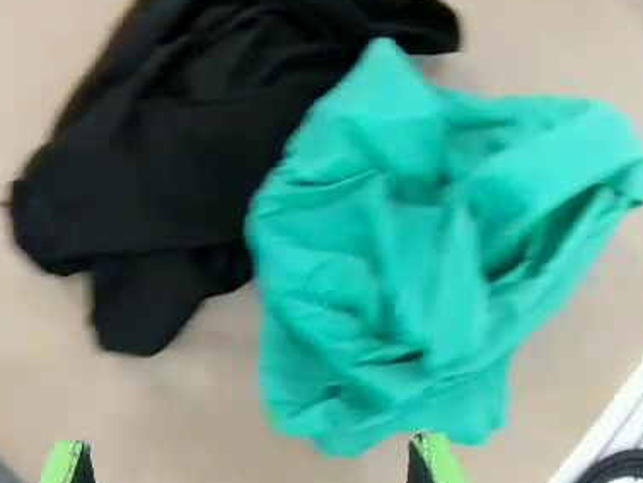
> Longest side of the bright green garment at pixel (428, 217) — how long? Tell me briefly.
22.6 centimetres, roughly.
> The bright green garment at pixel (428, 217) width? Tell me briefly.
I'd say 15.1 centimetres.
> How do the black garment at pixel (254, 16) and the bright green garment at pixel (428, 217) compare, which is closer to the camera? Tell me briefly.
It looks like the bright green garment is nearer.
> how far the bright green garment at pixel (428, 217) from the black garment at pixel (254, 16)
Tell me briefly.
Best guess: 17.0 centimetres.
